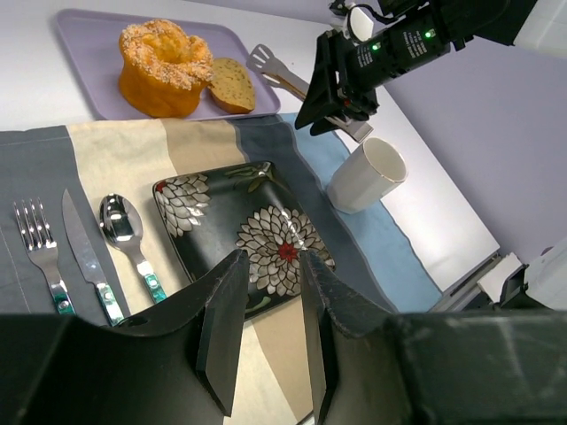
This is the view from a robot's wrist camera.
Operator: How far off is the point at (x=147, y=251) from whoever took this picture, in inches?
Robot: 14.9
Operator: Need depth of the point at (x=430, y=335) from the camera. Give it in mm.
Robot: 32
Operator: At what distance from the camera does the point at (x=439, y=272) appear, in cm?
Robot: 60.3
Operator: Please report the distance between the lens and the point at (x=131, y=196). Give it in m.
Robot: 0.403
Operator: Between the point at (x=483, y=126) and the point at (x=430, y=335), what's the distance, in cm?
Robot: 85.1
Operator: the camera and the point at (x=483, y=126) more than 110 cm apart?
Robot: No
